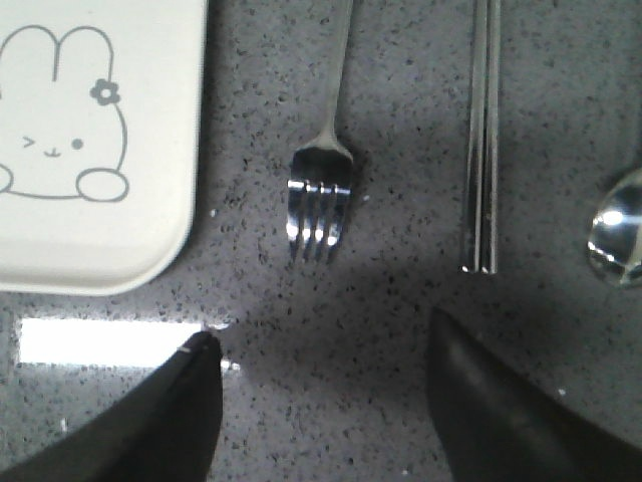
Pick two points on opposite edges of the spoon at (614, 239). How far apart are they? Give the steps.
True size ≈ 3.9 cm
Edges: (614, 187), (614, 285)
Size in the image = 285 − 187 = 98 px
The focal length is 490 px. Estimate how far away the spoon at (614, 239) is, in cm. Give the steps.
Depth = focal length × true size ÷ size in the image = 490 × 3.9 ÷ 98 = 19.5 cm
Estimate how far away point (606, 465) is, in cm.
6.2
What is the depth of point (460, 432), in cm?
9.6
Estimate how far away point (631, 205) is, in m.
0.198
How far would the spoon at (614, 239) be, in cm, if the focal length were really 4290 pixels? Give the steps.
Depth = focal length × true size ÷ size in the image = 4290 × 3.9 ÷ 98 = 170.7 cm
